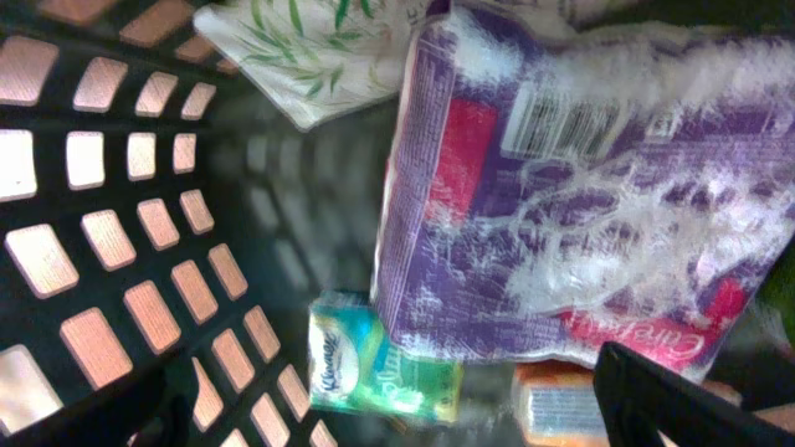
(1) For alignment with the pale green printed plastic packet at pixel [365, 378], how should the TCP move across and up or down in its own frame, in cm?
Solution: Move 1.5 cm to the left and 7.3 cm down.
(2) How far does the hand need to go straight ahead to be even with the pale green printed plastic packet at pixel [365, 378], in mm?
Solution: About 65 mm along the axis.
